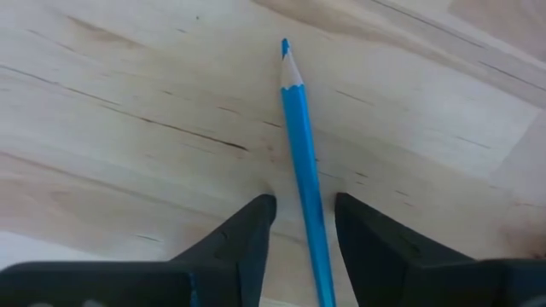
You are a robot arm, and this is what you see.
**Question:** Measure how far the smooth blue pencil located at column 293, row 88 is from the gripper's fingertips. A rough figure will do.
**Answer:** 5 cm.

